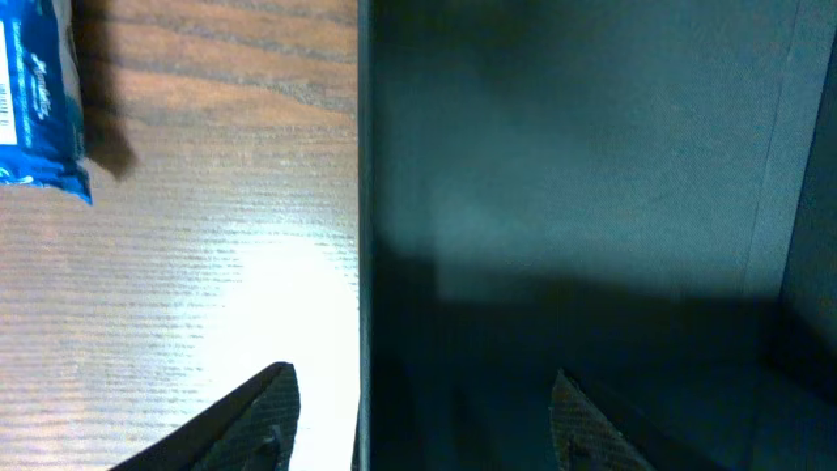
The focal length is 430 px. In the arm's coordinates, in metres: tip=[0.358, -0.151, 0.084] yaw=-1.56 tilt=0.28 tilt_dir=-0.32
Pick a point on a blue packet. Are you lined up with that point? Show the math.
Blue packet: pixel (42, 118)
Where the gripper would land: (399, 273)
Offset right in the picture ≈ -0.117 m
Offset up in the picture ≈ 0.061 m
Picture right, in the arm's axes = (cos(yaw), sin(yaw)) = (cos(-1.56), sin(-1.56)) = (0.011, -1.000)
Picture up, in the arm's axes = (-sin(yaw), cos(yaw)) = (1.000, 0.011)
Move = offset right × picture right + offset up × picture up = -0.117 × (0.011, -1.000) + 0.061 × (1.000, 0.011) = (0.060, 0.118) m
New position = tip + move = (0.358, -0.151) + (0.060, 0.118) = (0.418, -0.033) m
Distance to move = √(0.060² + 0.118²) = 0.132 m
Lined up (within 0.02 m)? 0.132 ≥ 0.02, so no
